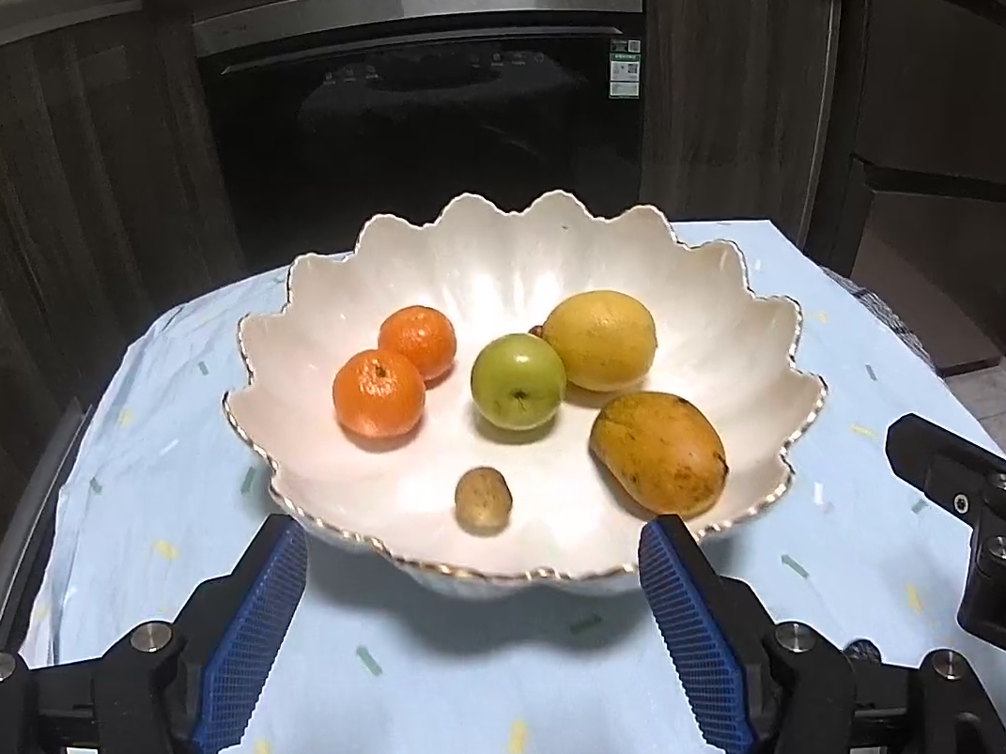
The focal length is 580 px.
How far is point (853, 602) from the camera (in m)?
0.205
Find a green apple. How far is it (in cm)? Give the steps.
Position in the image: (518, 381)
Opposite edges: (518, 333), (518, 433)
Apparent size = 433 - 333 = 100 px
Physical size: about 4.9 cm
Depth = focal length * physical size / apparent size = 580 * 4.9 / 100 = 28.4 cm
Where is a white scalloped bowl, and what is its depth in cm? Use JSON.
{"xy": [752, 337], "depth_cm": 28.7}
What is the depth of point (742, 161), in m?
0.782
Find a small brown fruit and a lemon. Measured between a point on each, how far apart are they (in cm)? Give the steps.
Small brown fruit: at (482, 499), depth: about 24.0 cm
Lemon: at (599, 339), depth: about 28.5 cm
Gap in the image plane: about 9.2 cm
Depth gap = 28.5 - 24.0 = 4.5 cm
Total distance = sqrt(gap in the image plane^2 + depth gap^2) = sqrt(9.2^2 + 4.5^2) = 10.2 cm
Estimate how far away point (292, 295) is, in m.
0.313
